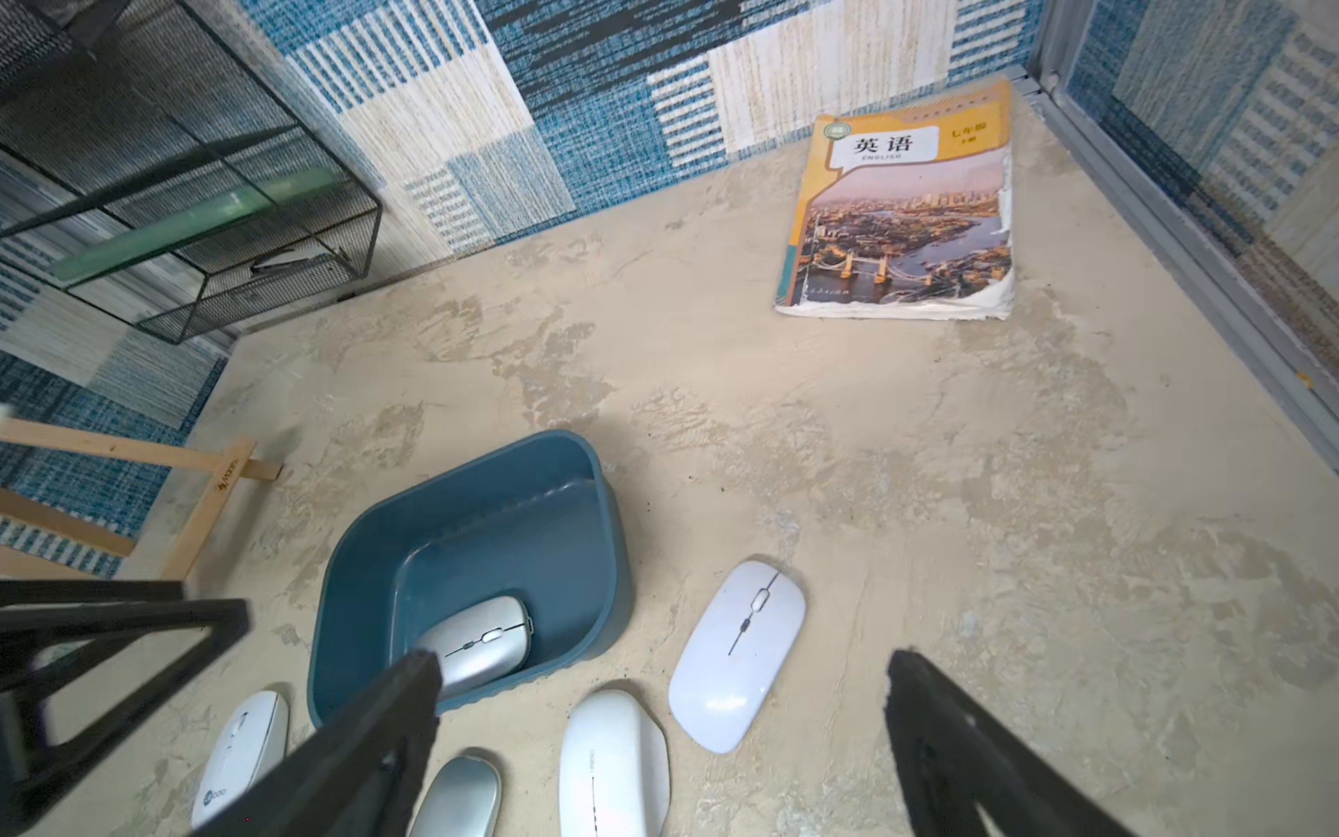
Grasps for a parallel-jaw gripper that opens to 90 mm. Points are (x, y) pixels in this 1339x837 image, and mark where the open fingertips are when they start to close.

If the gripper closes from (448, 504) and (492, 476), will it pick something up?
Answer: No

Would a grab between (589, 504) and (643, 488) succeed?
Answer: Yes

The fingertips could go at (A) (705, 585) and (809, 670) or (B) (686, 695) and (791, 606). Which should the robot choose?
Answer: A

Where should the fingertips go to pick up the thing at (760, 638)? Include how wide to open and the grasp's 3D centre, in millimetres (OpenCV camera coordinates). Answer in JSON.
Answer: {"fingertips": [[692, 614], [791, 693]], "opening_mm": 79, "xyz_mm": [52, 150, 319]}

